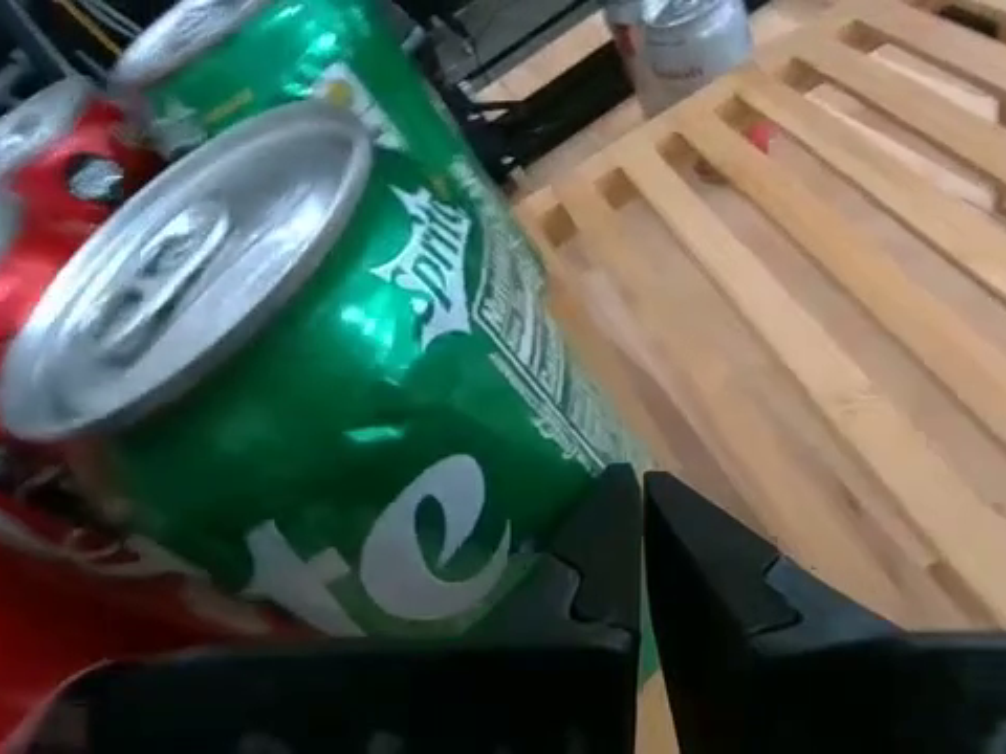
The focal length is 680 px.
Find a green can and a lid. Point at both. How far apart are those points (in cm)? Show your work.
Green can: at (313, 396), depth ≈ 8.2 cm
Lid: at (210, 248), depth ≈ 9.0 cm
Offset in the image plane ≈ 2.6 cm
Depth offset = 9.0 - 8.2 = 0.8 cm
Straight-line distance = √(offset in the image plane² + depth offset²) = √(2.6² + 0.8²) = 2.7 cm
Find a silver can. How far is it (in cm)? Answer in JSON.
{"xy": [694, 59], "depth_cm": 41.5}
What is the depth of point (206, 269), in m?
0.088
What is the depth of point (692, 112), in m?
0.269
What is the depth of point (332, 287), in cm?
8.3
